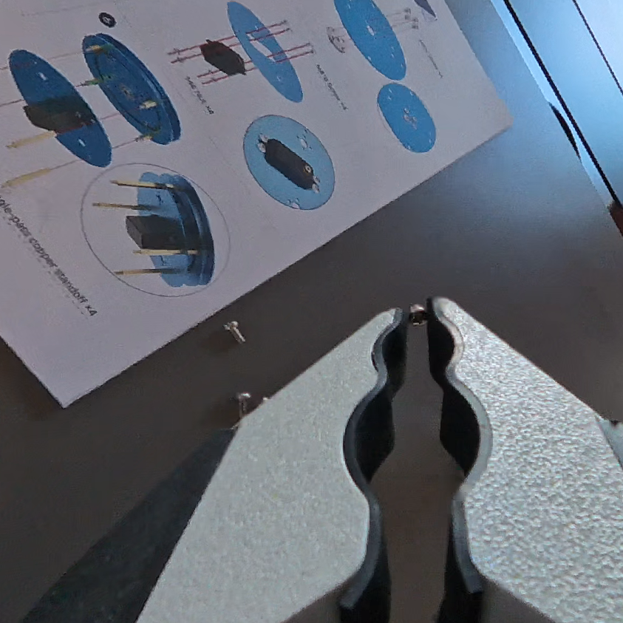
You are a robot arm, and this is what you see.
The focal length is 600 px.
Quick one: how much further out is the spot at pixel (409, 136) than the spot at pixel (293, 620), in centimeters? 22.6 cm
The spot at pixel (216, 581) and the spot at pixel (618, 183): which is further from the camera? the spot at pixel (618, 183)
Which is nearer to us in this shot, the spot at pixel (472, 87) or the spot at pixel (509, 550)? the spot at pixel (509, 550)
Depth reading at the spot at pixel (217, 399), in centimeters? 20.2 cm
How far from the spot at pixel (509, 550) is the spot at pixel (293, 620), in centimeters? 2.7 cm
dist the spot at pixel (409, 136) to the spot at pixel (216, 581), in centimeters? 25.6 cm
